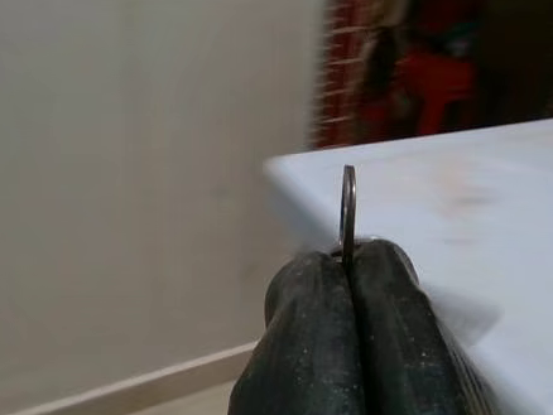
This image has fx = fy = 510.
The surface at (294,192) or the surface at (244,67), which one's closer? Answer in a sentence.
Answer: The surface at (294,192) is closer.
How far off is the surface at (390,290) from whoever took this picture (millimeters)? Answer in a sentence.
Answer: The camera is 75 millimetres from the surface at (390,290).
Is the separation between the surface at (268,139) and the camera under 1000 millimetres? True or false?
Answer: True
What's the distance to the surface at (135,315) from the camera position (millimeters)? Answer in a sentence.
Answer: The camera is 893 millimetres from the surface at (135,315).
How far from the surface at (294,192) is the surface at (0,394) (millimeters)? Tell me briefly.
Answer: About 756 millimetres, straight-line.
